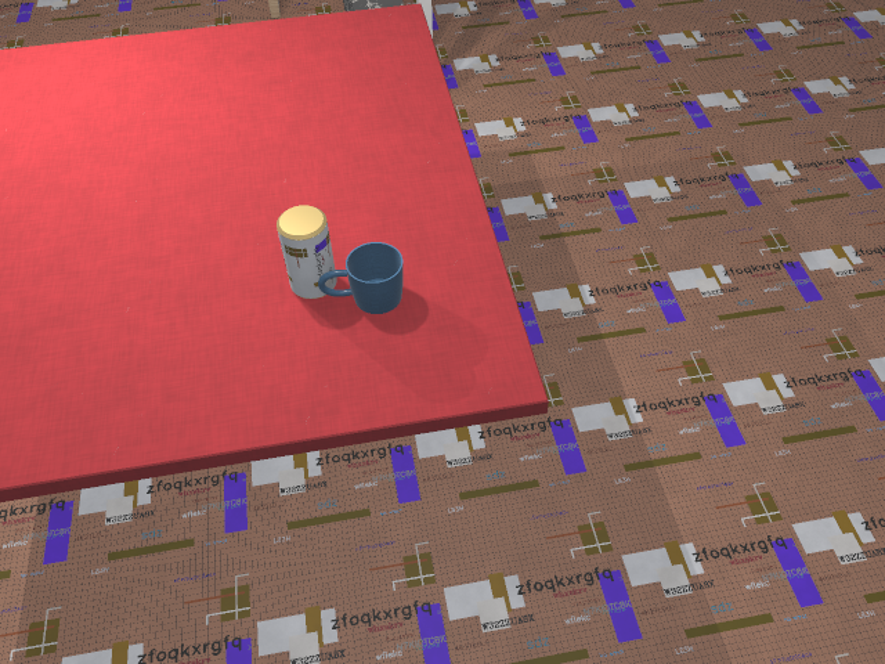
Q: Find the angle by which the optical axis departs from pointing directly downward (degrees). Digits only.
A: 40
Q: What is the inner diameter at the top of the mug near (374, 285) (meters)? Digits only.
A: 0.07
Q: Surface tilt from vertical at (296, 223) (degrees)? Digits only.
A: 90
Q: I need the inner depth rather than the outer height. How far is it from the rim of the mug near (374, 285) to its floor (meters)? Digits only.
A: 0.07
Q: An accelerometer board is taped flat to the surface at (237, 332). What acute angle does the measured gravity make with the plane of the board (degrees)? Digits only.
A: 90
